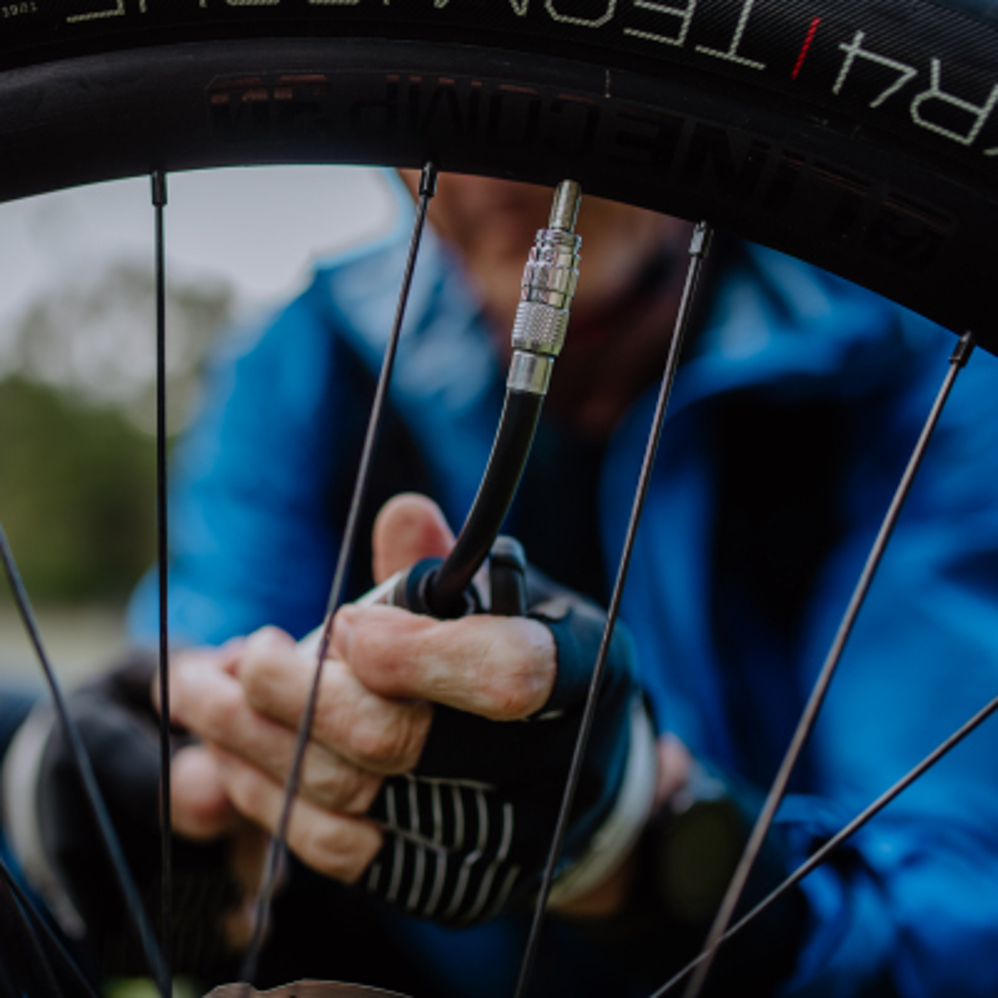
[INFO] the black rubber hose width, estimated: 10 mm
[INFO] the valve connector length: 57 mm
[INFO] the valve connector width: 14 mm
